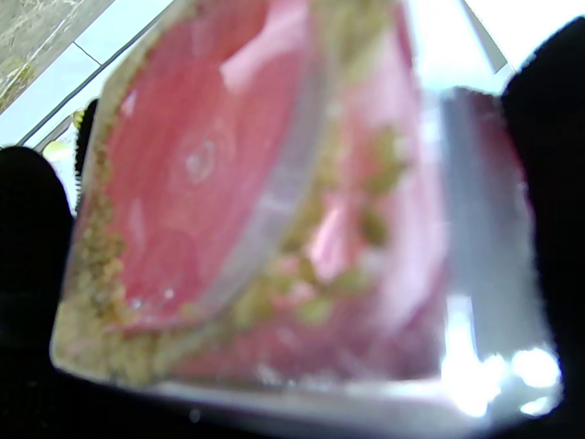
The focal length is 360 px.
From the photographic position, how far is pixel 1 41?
0.31 meters

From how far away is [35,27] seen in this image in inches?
14.08

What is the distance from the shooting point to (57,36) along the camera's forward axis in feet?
1.39

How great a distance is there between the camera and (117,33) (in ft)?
2.13

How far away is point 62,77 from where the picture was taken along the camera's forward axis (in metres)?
0.58
